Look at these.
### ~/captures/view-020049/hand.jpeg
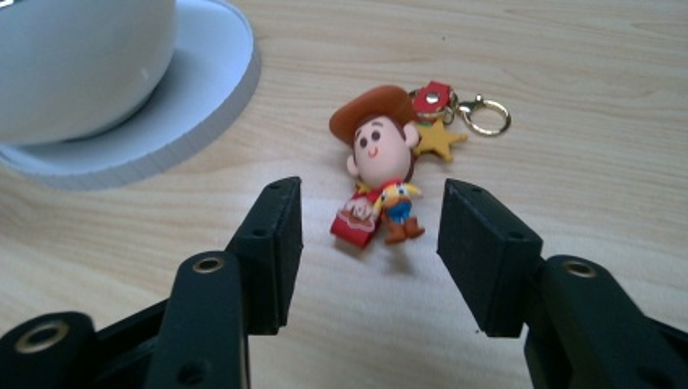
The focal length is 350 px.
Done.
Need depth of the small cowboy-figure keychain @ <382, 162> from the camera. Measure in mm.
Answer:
149 mm
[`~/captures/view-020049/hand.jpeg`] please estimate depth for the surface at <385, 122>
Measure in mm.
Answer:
159 mm
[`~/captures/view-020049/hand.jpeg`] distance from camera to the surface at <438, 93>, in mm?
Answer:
192 mm
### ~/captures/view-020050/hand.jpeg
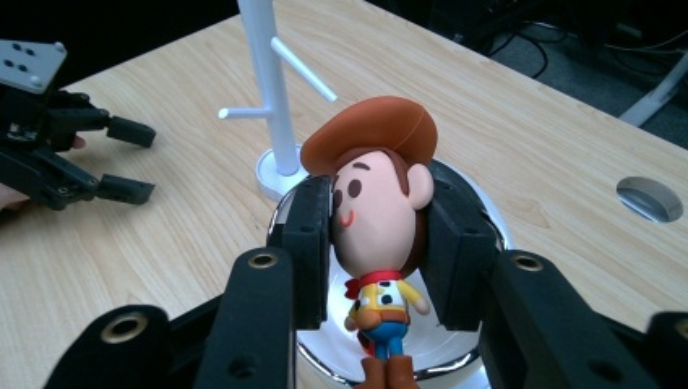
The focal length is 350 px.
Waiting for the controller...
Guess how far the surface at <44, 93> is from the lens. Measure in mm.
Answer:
246 mm
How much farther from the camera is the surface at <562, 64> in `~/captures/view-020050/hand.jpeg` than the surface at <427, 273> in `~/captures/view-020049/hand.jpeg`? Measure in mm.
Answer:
1300 mm
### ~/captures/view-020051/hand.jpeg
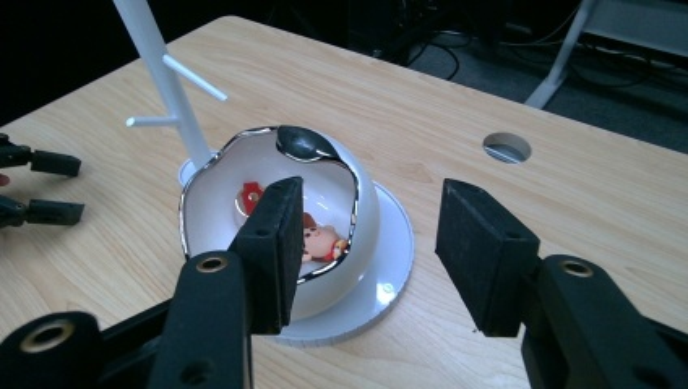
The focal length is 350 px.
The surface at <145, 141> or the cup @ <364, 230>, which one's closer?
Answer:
The cup @ <364, 230>
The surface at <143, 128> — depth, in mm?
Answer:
436 mm
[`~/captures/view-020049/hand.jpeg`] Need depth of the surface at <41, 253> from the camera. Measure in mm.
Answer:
171 mm
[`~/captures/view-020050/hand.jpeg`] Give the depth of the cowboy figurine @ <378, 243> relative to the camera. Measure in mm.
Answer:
89 mm
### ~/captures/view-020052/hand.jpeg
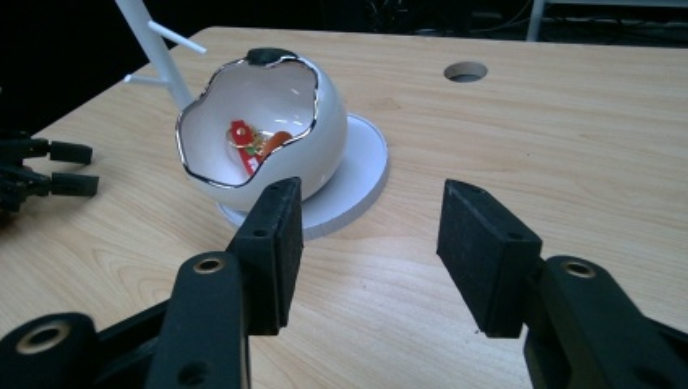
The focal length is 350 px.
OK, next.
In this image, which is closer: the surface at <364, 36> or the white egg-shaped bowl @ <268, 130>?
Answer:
The white egg-shaped bowl @ <268, 130>
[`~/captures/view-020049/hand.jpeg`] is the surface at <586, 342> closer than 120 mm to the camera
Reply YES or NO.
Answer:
YES
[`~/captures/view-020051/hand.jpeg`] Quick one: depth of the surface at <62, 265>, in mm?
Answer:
314 mm
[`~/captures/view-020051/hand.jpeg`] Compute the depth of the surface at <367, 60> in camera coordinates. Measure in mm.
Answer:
504 mm
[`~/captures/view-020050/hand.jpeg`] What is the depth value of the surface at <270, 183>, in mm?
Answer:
310 mm
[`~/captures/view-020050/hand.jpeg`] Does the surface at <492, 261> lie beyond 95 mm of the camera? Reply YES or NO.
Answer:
NO
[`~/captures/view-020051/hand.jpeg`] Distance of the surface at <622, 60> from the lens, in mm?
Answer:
1568 mm
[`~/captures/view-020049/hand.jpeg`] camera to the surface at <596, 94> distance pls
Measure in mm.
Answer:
193 mm
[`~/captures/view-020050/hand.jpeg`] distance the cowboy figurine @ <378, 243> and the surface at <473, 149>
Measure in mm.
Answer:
285 mm
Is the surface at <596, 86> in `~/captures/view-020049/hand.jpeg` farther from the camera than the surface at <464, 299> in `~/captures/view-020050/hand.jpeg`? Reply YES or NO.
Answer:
YES
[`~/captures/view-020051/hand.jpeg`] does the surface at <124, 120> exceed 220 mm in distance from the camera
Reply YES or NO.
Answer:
YES
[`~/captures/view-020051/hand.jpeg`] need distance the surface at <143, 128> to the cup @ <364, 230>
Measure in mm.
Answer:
361 mm
